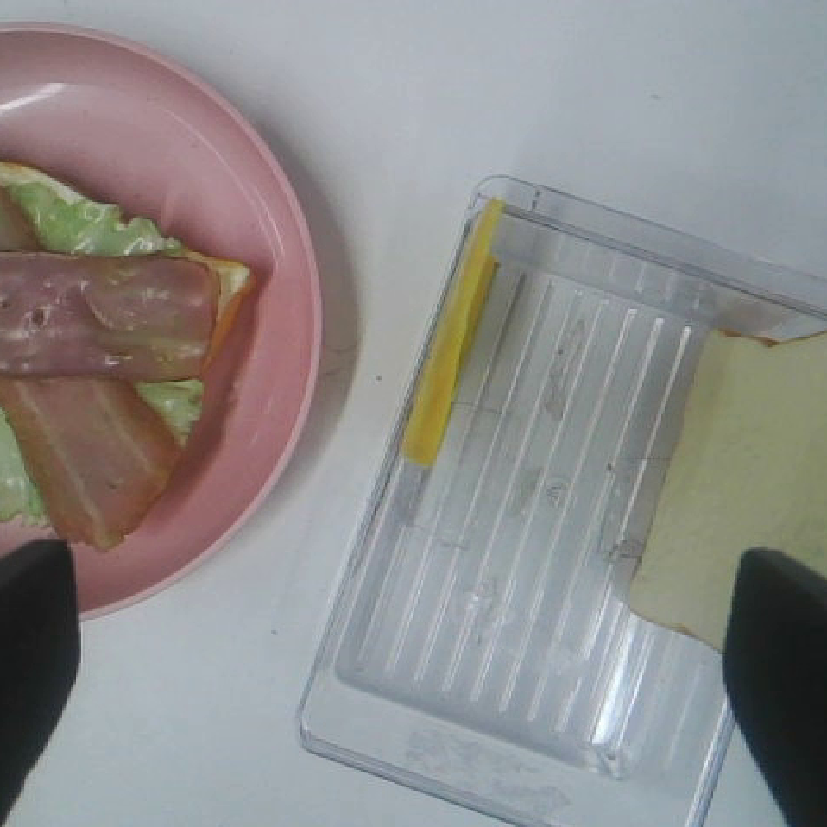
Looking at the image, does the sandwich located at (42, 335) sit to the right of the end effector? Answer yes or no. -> No
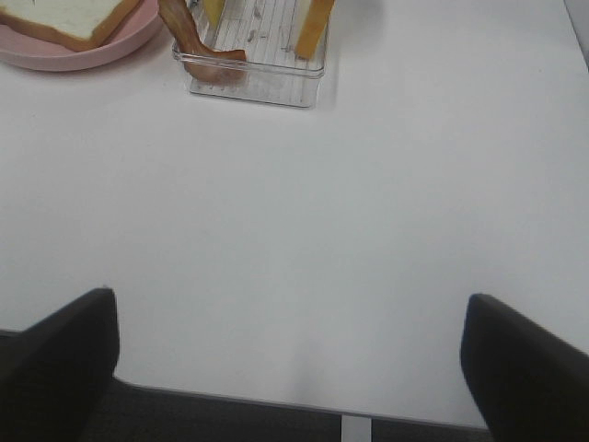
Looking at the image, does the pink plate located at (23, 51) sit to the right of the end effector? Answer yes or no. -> No
